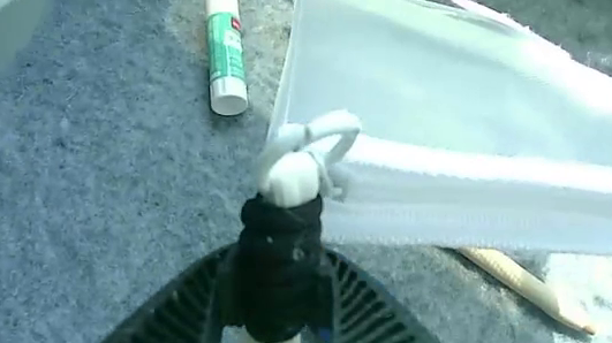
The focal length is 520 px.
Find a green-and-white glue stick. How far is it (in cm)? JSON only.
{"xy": [225, 51], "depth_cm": 28.8}
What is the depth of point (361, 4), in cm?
32.4
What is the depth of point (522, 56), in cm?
30.7
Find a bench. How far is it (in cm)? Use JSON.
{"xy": [75, 229], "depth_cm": 25.9}
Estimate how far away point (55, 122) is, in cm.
28.7
